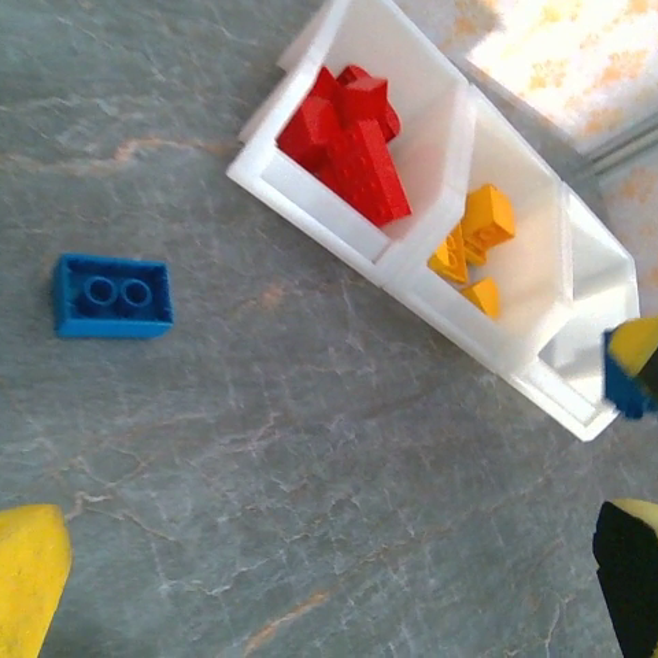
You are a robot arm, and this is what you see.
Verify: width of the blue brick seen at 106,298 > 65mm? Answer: no
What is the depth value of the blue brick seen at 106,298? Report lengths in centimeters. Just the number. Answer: 24.3
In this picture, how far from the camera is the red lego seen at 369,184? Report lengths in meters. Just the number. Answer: 0.330
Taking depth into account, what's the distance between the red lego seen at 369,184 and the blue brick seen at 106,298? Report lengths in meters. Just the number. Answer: 0.171
